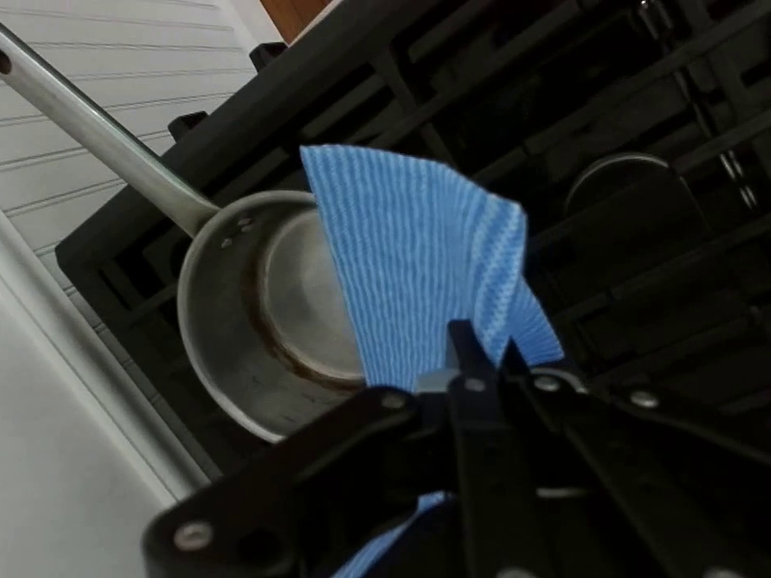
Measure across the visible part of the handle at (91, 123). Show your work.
Physical size ~ 2.3 cm
Opposite edges: (77, 141), (104, 110)
Size in the image = sqrt((104 - 77)**2 + (141 - 110)**2) = 41 px
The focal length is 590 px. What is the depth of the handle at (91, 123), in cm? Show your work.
Distance = focal length * physical size / size in the image = 590 * 2.3 / 41 = 33.1 cm
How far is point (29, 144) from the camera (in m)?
0.60
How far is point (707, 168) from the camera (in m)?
0.34
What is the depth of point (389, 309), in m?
0.19
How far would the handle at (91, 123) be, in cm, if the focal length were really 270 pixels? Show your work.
Distance = focal length * physical size / size in the image = 270 * 2.3 / 41 = 15.1 cm
